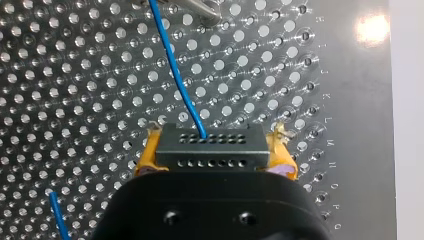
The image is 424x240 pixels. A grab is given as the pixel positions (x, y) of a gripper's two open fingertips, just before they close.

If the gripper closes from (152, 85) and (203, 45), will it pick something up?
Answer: Yes

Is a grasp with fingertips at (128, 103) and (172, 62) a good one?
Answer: No

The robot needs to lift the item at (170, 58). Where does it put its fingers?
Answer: [[163, 77], [193, 57]]

